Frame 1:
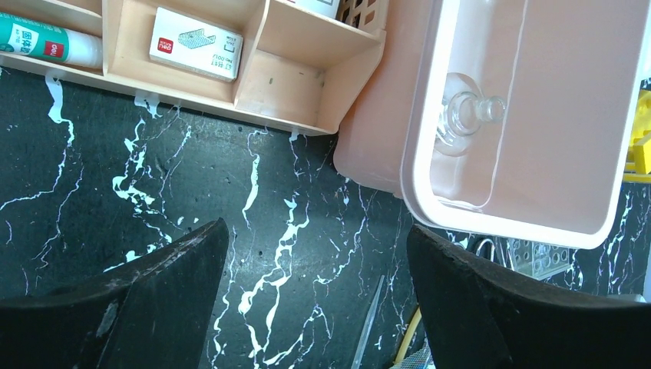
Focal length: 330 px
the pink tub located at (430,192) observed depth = 7.0 in
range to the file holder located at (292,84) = 11.4 in
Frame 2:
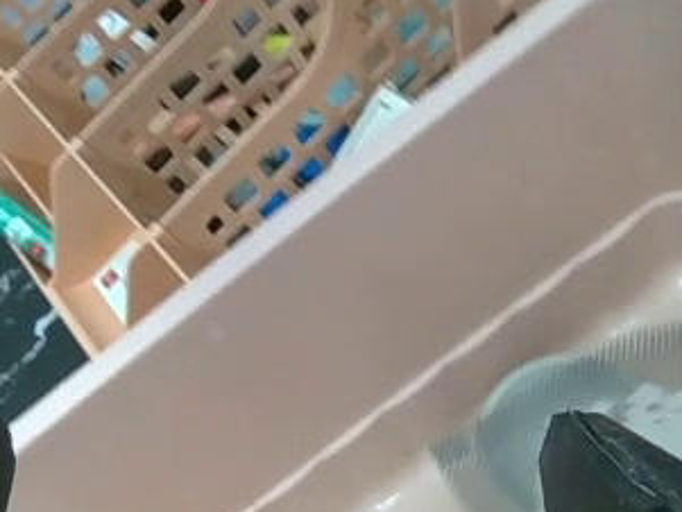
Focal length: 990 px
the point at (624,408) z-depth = 13.8 in
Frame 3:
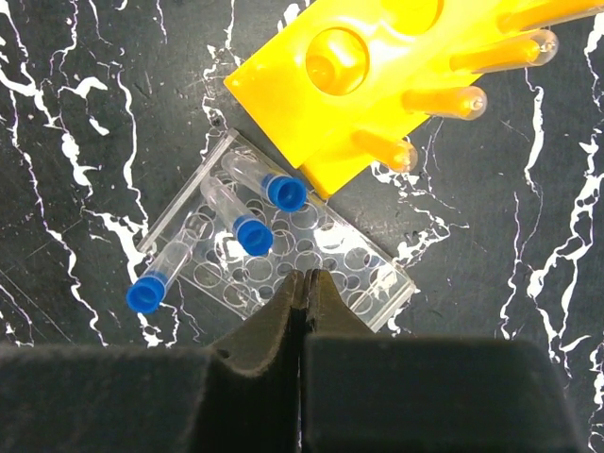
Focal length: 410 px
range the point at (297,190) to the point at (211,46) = 4.4 in
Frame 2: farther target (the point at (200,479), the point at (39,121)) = the point at (39,121)
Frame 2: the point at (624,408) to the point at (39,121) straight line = 13.1 in
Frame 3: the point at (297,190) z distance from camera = 6.2 in
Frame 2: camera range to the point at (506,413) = 14.5 in
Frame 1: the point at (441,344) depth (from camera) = 4.2 in
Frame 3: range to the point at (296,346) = 3.2 in
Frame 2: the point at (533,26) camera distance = 11.4 in
